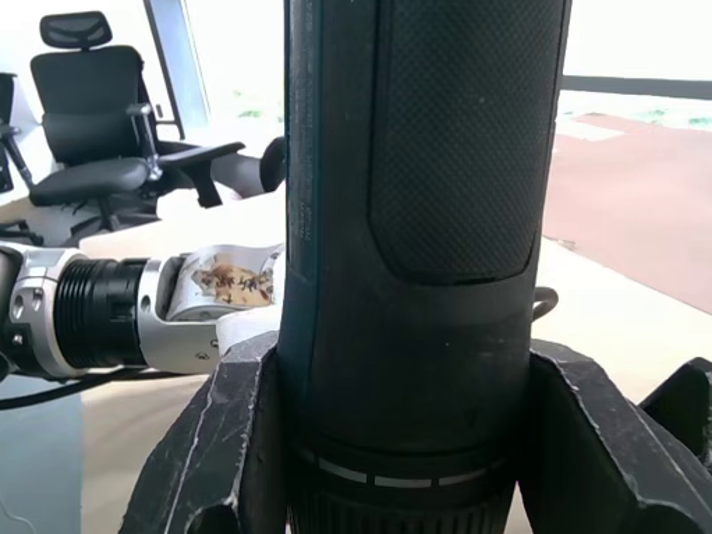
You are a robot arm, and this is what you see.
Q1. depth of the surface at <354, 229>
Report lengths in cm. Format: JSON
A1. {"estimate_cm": 6.6}

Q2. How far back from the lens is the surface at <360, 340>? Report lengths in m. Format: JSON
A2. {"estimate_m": 0.070}

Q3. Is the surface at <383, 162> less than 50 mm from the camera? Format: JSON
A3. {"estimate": false}

